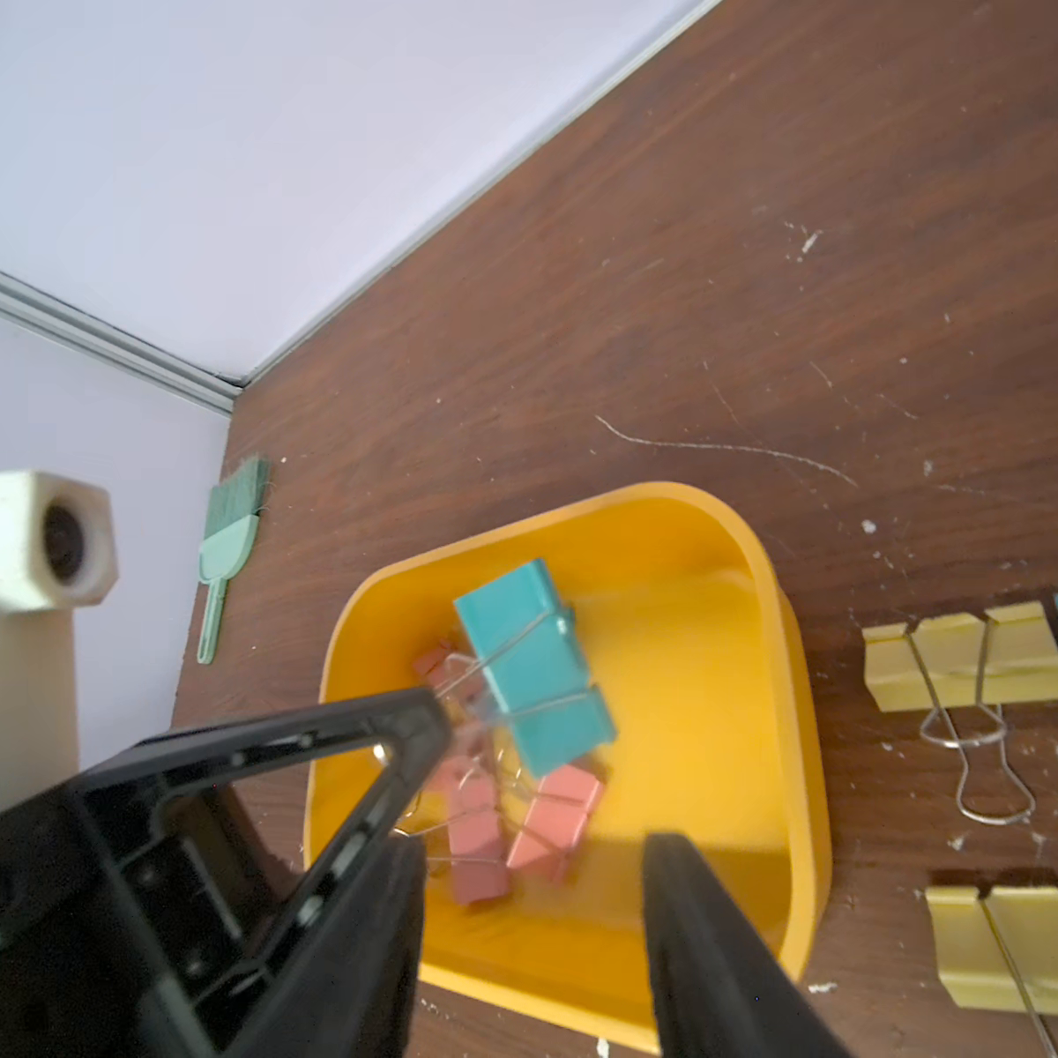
If the image is cropped to the columns between its right edge and the teal clip seen at (517, 622)'s center, is the yellow clip seen at (1023, 655)'s center inside the crop?

Yes.

Which should a helper touch first if told to work through the objects from right to left in this photo, the teal clip seen at (517, 622) or the yellow clip seen at (1023, 655)?

The yellow clip.

